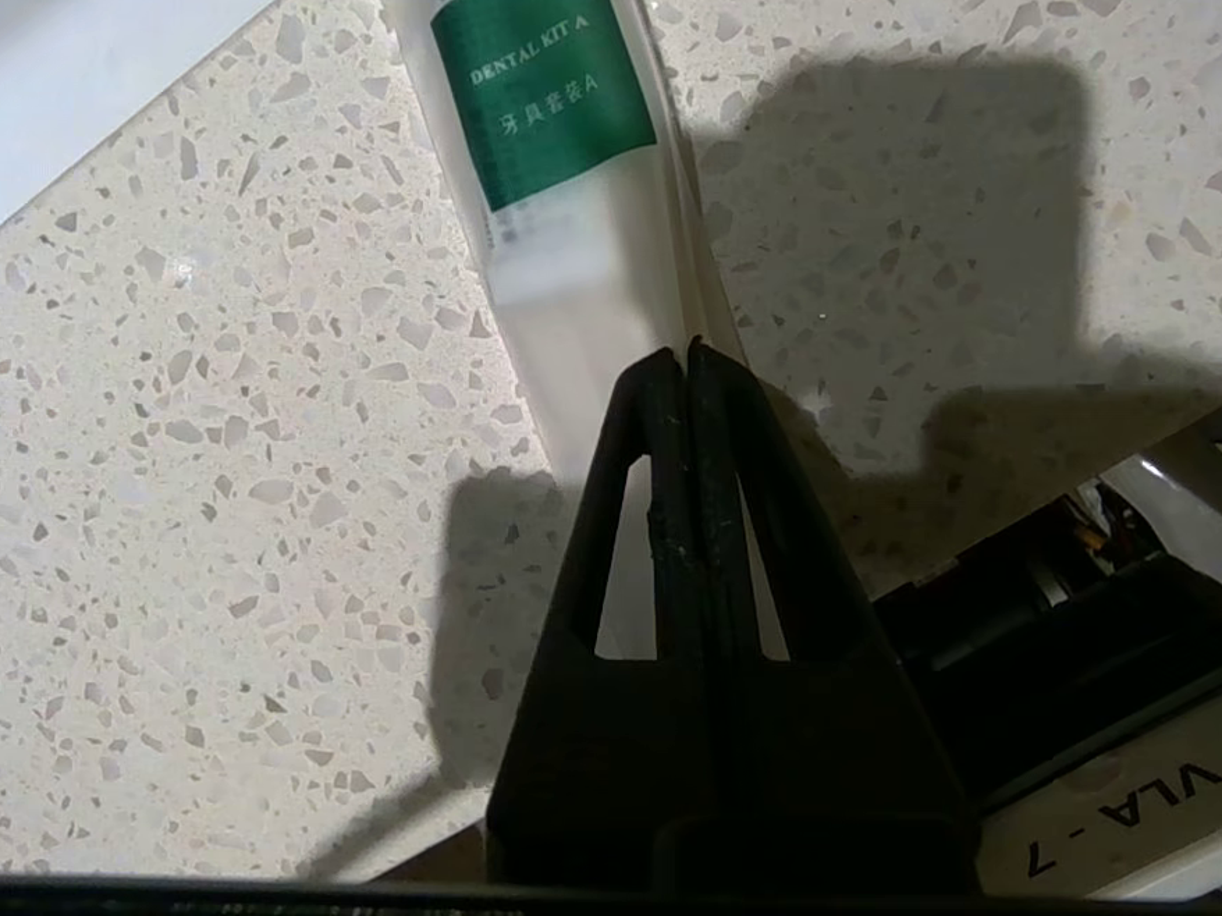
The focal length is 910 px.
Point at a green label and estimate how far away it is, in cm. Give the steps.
Pixel: (543, 78)
Edge pixels: (455, 100), (622, 42)
Size in the image = sqrt((622 - 455)^2 + (100 - 42)^2) = 177 px
Real size: about 2.5 cm
Distance = focal length * real size / size in the image = 910 * 2.5 / 177 = 12.9 cm
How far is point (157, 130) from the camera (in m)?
0.142
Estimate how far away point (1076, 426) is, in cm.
13.1
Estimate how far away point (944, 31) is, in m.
0.125
